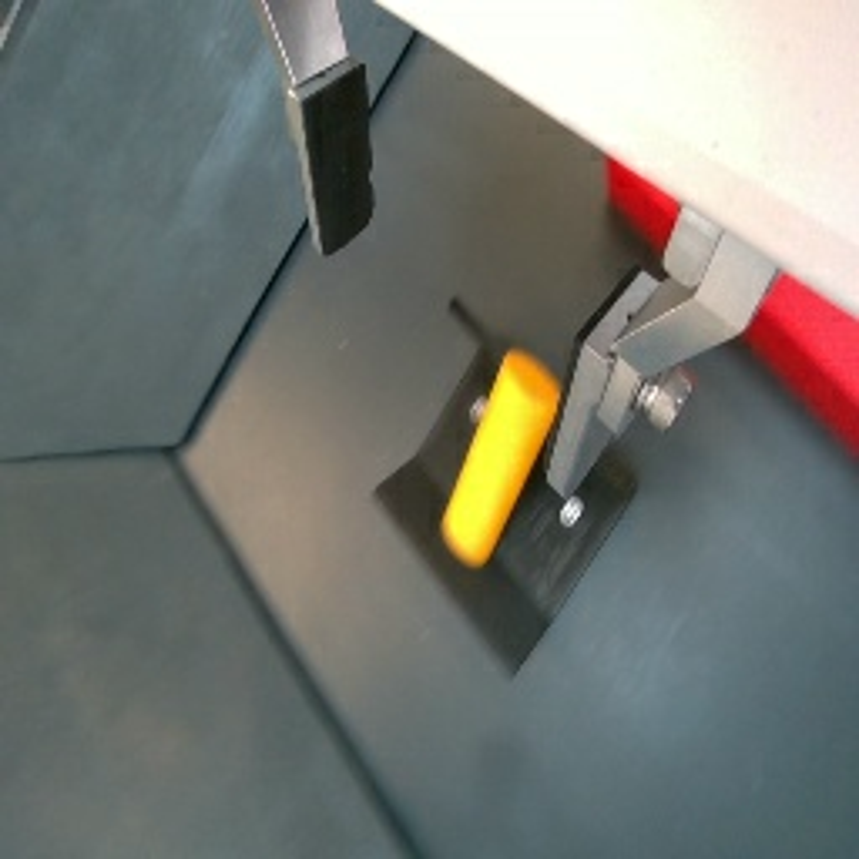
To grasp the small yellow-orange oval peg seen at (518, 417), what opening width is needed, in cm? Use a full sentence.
Measured across, the small yellow-orange oval peg seen at (518, 417) comes to 3.2 centimeters.

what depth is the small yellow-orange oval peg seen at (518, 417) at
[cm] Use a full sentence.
The small yellow-orange oval peg seen at (518, 417) sits 26.5 centimeters from the camera.

